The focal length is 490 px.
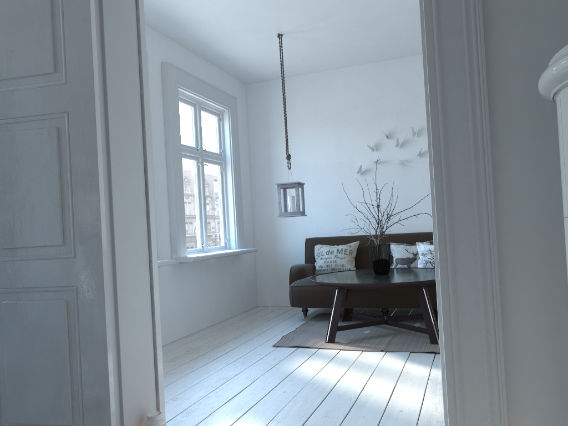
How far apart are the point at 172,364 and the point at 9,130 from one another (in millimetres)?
2137

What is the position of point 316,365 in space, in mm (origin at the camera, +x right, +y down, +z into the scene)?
(225, 994, 3412)

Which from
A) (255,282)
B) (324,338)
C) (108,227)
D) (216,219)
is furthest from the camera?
(255,282)

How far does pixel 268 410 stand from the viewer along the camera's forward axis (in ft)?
8.56

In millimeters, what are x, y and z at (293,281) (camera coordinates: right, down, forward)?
(102, 624, 5160)

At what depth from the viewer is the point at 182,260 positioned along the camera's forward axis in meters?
4.40

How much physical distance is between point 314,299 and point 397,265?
950 millimetres

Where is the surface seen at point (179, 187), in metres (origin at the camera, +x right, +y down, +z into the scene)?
(-0.97, -0.32, 4.54)

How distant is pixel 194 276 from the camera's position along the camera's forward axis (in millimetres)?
4827

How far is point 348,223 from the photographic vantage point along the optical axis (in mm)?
5779

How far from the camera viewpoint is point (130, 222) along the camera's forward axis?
7.12 ft

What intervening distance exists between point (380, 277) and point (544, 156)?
9.07ft

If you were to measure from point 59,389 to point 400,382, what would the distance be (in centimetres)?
188

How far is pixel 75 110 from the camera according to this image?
2.02m

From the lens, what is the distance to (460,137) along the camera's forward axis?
154cm

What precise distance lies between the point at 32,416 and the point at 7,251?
700mm

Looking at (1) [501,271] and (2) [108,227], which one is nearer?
(1) [501,271]

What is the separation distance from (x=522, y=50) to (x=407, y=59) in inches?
167

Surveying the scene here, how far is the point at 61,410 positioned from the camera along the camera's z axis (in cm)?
203

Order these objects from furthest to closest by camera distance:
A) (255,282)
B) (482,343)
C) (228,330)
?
(255,282) > (228,330) > (482,343)

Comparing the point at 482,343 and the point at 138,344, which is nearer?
the point at 482,343

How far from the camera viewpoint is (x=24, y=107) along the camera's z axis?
207 cm

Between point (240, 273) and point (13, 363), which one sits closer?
point (13, 363)
